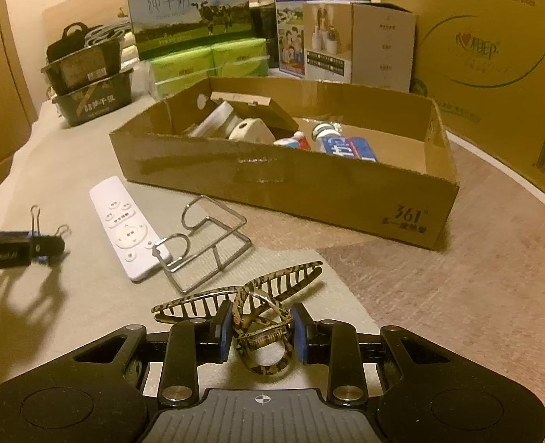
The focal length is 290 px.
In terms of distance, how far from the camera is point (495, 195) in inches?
10.50

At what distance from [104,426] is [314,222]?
8.63 inches

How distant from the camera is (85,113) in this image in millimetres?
528

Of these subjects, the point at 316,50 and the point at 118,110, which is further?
the point at 118,110

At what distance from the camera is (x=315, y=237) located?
9.13 inches

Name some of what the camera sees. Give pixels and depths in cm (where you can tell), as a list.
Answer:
- bent silver wire rack [205, 242]
- flat white remote control [122, 226]: 23.3 cm
- shallow open brown cardboard box [302, 187]: 22.5 cm

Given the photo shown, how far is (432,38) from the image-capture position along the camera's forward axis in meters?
0.335

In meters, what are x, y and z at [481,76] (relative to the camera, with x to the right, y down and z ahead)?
(0.296, -0.210, 0.295)

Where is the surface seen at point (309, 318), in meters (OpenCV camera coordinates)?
(0.014, 0.037, 0.106)

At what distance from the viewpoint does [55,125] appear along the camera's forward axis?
22.90 inches

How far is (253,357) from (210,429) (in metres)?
0.094

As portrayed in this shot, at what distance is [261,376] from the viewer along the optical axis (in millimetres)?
145

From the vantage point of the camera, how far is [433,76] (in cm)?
37.3

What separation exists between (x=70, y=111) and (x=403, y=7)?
27.24 inches

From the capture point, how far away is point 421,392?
0.169 feet

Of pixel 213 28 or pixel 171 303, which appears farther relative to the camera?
pixel 213 28

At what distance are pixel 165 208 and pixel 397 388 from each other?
257mm

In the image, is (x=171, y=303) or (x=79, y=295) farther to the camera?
(x=79, y=295)
